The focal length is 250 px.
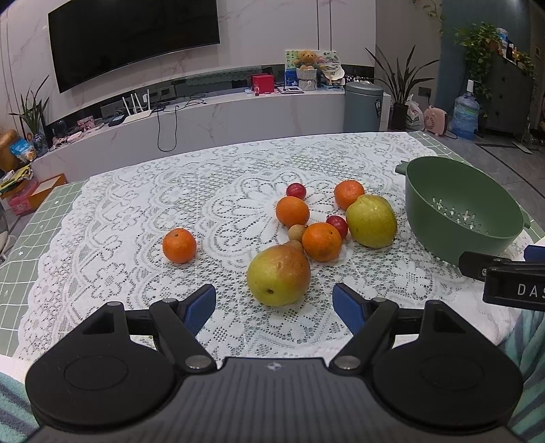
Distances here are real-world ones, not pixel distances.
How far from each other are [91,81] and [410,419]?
6.952 feet

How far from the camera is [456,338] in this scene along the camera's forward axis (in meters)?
0.059

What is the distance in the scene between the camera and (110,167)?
1.483 metres

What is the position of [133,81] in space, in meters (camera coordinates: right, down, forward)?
(-0.985, -1.025, 1.372)

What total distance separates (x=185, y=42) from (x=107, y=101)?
73.5 cm

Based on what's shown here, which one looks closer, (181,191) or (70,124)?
(181,191)

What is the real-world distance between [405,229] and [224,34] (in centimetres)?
171.3

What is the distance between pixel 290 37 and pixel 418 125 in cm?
126.7

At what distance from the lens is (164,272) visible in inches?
11.90

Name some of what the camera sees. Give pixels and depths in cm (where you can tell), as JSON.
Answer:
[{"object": "small brown fruit", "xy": [296, 232], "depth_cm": 31.6}, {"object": "TV console", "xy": [204, 112], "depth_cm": 143.7}, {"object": "white lace tablecloth", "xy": [136, 217]}, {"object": "yellow-green pear", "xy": [371, 220], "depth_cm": 28.5}, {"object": "green-red pear", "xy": [279, 275], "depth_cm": 22.6}]

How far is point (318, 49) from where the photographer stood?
1.511 metres

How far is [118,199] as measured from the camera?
448mm

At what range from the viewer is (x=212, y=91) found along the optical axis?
1629 millimetres

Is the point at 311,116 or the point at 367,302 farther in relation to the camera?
the point at 311,116

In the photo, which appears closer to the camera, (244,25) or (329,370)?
(329,370)

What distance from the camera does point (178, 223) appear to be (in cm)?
37.4

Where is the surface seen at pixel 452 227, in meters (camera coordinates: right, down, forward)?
(0.196, 0.000, 0.229)

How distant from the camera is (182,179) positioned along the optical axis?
1.586 ft
